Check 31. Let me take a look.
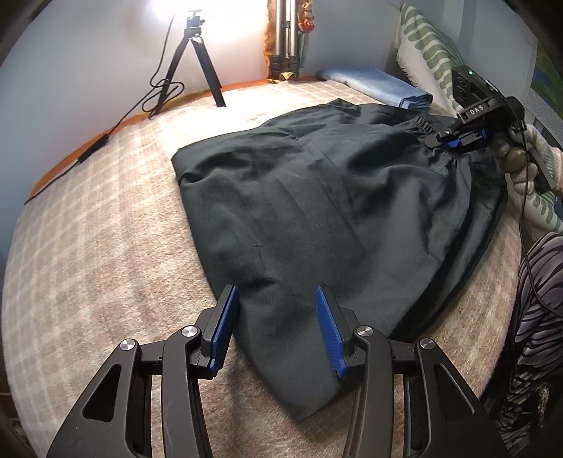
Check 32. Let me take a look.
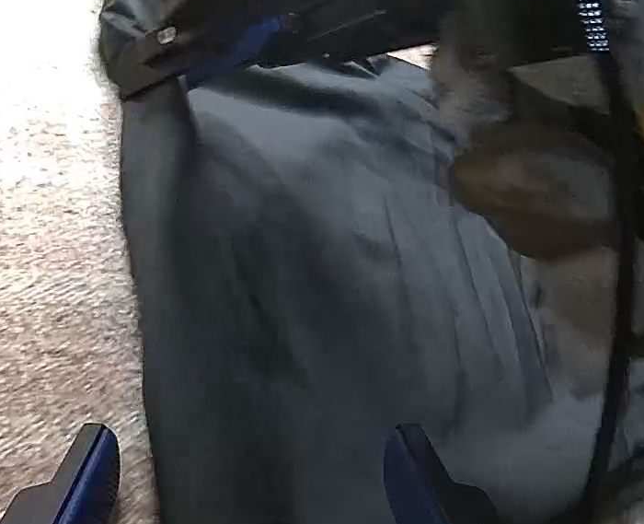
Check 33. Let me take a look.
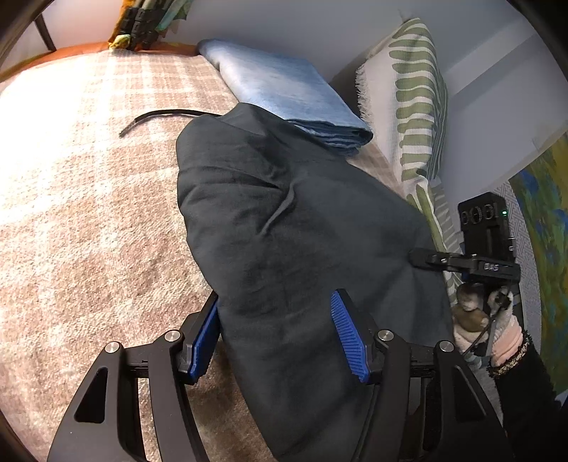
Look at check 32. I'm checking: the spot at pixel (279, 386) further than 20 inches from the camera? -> No
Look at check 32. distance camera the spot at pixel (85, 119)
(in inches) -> Approx. 7 inches
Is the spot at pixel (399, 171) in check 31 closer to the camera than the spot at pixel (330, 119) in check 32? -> Yes
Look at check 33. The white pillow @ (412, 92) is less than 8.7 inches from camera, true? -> No
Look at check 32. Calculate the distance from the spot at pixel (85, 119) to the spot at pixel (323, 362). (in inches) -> Approx. 5 inches
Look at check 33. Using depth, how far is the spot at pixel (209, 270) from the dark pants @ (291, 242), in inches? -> Approx. 2 inches
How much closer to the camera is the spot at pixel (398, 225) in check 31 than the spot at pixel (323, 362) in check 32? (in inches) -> 1 inch
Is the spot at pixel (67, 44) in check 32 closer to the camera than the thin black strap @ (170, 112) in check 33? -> No
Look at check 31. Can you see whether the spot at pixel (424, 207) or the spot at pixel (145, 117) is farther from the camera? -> The spot at pixel (145, 117)
